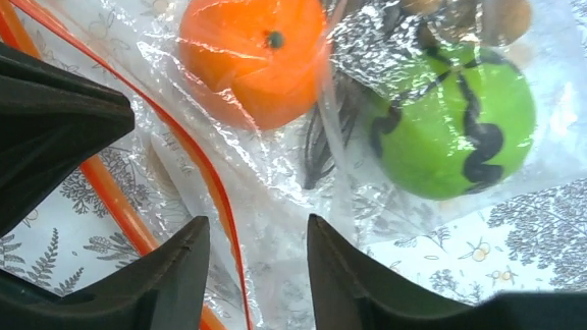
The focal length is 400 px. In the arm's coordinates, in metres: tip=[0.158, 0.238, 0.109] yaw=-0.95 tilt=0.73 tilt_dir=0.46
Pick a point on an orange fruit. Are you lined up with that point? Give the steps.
Orange fruit: at (255, 50)
Going straight down, the gripper lands at: (236, 181)
Gap right in the picture ~ 0.002 m
Gap up in the picture ~ 0.067 m
Picture right, in the arm's axes = (cos(yaw), sin(yaw)) = (cos(-0.95), sin(-0.95)) = (0.582, -0.813)
Picture up, in the arm's axes = (-sin(yaw), cos(yaw)) = (0.813, 0.582)
Move = gap right * picture right + gap up * picture up = 0.002 * (0.582, -0.813) + 0.067 * (0.813, 0.582) = (0.056, 0.037) m
Goal = tip + move = (0.158, 0.238) + (0.056, 0.037) = (0.214, 0.275) m
Length of the move = sqrt(0.056**2 + 0.037**2) = 0.067 m
Lined up (within 0.02 m)? 0.067 >= 0.02, so no
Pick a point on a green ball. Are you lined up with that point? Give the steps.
Green ball: at (451, 116)
Going straight down, the gripper lands at: (236, 181)
Gap right in the picture ~ 0.092 m
Gap up in the picture ~ 0.040 m
Picture right, in the arm's axes = (cos(yaw), sin(yaw)) = (cos(-0.95), sin(-0.95)) = (0.582, -0.813)
Picture up, in the arm's axes = (-sin(yaw), cos(yaw)) = (0.813, 0.582)
Move = gap right * picture right + gap up * picture up = 0.092 * (0.582, -0.813) + 0.040 * (0.813, 0.582) = (0.086, -0.052) m
Goal = tip + move = (0.158, 0.238) + (0.086, -0.052) = (0.244, 0.186) m
Length of the move = sqrt(0.086**2 + (-0.052)**2) = 0.100 m
Lined up (within 0.02 m)? 0.100 >= 0.02, so no
